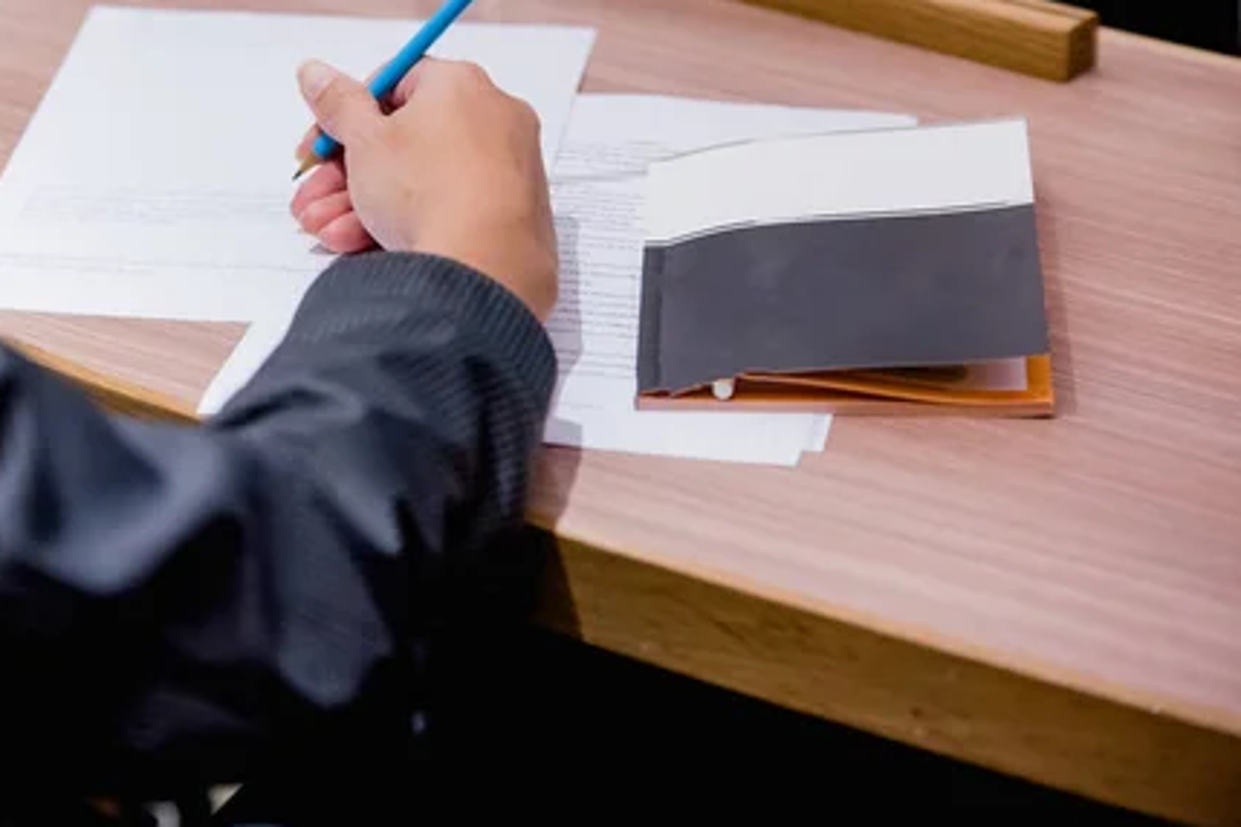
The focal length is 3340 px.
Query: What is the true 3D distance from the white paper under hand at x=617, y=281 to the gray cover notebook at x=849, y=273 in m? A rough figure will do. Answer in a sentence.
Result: The 3D distance between the white paper under hand at x=617, y=281 and the gray cover notebook at x=849, y=273 comes to 0.1 m.
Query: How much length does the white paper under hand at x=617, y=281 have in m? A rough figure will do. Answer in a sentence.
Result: A ruler laid along the white paper under hand at x=617, y=281 would read about 0.3 m.
